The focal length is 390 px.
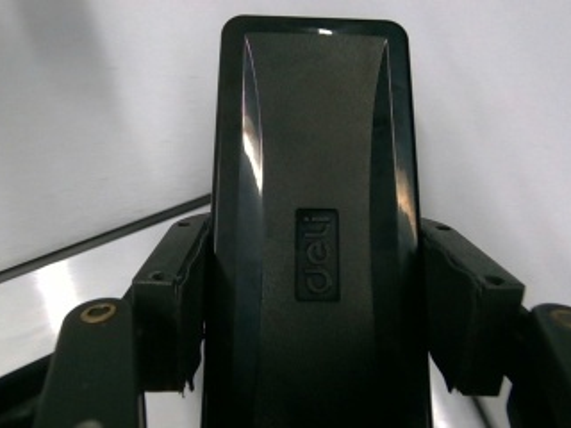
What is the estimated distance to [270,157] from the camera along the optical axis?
83 mm

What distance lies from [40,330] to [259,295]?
0.07 meters

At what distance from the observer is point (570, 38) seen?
16.0 cm

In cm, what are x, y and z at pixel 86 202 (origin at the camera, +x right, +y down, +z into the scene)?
(-6.3, -0.4, 12.1)

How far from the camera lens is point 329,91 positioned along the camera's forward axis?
8.7 centimetres

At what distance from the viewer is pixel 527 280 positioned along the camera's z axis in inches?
5.27

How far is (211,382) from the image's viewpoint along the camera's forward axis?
0.08 metres

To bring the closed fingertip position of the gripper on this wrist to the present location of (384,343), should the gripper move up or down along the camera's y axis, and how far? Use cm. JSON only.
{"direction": "down", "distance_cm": 1.9}

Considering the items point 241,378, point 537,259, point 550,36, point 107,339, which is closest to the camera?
point 107,339

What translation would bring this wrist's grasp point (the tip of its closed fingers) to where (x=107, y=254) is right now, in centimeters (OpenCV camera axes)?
(-5.8, 0.6, 0.3)

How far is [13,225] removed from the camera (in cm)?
11.6

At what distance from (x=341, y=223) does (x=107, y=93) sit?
9.7cm

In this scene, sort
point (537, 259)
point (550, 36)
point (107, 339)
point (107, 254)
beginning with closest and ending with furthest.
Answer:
point (107, 339), point (107, 254), point (537, 259), point (550, 36)

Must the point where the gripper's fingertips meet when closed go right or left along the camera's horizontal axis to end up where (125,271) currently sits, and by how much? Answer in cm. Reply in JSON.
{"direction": "left", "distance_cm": 5.2}

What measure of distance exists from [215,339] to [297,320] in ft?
0.06

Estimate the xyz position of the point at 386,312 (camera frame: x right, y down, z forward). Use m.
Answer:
(0.020, 0.020, 0.078)

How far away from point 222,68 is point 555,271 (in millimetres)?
129

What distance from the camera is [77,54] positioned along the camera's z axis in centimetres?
13.2

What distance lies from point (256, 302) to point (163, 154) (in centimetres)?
7.2

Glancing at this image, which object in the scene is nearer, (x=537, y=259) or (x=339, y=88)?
(x=339, y=88)

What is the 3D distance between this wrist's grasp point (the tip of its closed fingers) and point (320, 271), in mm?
34

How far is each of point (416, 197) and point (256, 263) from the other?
0.122 feet

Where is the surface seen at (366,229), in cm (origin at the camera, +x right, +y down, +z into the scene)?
(1.7, 0.3, 8.1)

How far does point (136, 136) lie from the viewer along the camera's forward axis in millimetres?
128

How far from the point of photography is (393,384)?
0.249 ft

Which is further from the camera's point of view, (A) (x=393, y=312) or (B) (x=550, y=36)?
(B) (x=550, y=36)

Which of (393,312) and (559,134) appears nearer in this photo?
(393,312)
